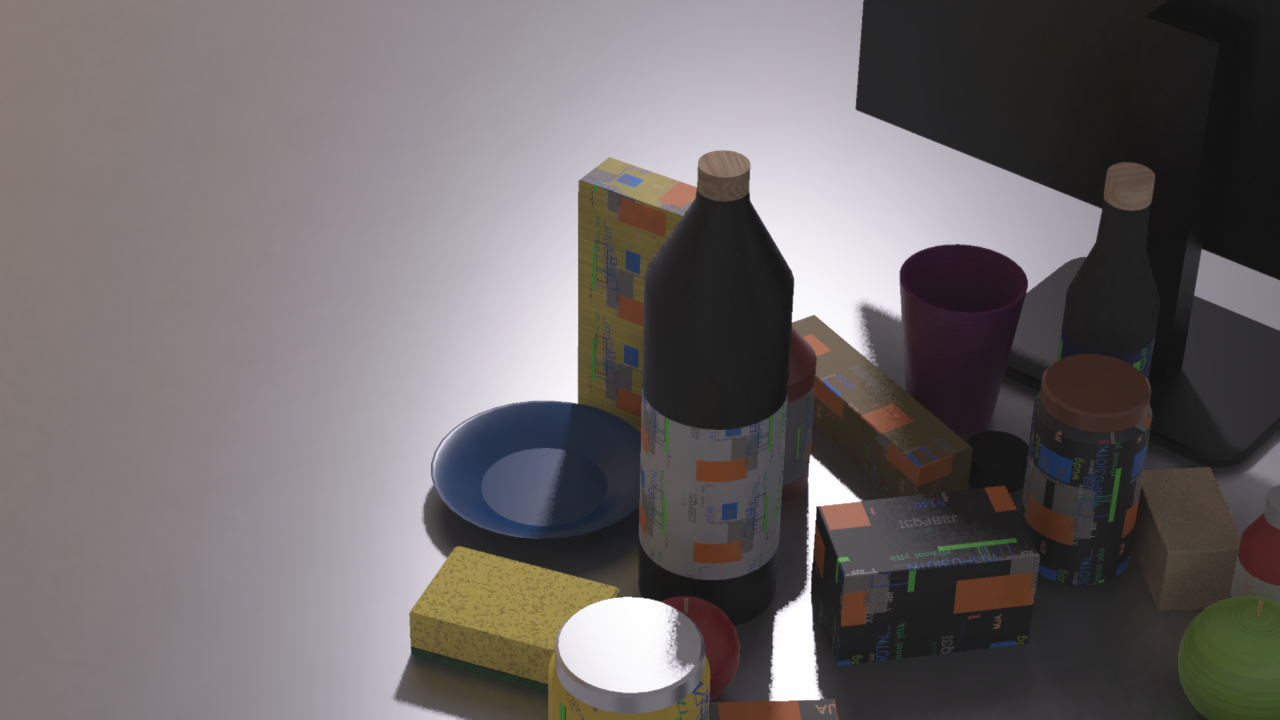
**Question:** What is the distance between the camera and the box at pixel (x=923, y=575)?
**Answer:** 5.2 feet

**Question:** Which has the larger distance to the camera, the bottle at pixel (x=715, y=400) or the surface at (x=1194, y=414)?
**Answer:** The surface at (x=1194, y=414)

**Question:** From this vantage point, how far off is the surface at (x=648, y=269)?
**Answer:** 5.0 feet

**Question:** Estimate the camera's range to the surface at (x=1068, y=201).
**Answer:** 6.8 feet

